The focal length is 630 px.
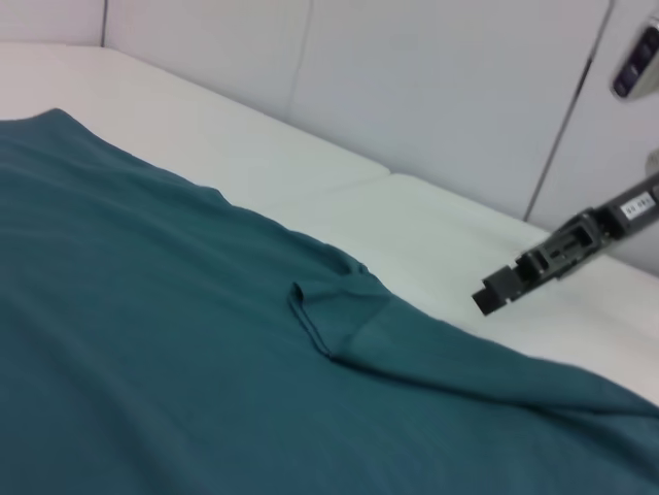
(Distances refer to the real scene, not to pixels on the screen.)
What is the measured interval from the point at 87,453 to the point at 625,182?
2.202 ft

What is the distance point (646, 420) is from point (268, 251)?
0.981ft

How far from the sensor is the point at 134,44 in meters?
1.074

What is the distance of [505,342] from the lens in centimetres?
49.0

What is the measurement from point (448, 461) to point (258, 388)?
0.112 metres

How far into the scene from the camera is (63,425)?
299mm

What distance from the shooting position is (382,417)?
365mm

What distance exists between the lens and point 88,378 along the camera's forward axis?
1.083ft

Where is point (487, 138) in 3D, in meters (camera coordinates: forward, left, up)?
(0.809, -0.212, 0.145)

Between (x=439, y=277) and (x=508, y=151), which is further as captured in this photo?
(x=508, y=151)

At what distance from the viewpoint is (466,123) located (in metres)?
0.817

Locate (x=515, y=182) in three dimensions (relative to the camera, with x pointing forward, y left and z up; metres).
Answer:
(0.806, -0.246, 0.089)

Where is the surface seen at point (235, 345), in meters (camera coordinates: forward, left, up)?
(0.391, 0.054, -0.059)

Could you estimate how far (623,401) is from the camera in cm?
41.7

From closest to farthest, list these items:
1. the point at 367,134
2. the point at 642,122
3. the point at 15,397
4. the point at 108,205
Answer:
the point at 15,397, the point at 108,205, the point at 642,122, the point at 367,134

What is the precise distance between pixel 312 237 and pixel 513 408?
226 millimetres

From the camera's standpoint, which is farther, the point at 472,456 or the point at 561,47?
the point at 561,47

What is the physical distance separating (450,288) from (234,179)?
0.848ft

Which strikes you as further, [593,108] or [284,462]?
[593,108]

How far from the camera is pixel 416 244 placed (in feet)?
2.069

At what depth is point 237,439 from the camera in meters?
0.319

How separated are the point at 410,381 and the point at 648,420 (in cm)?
15.6

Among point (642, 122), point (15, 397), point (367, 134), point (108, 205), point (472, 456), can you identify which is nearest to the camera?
point (15, 397)
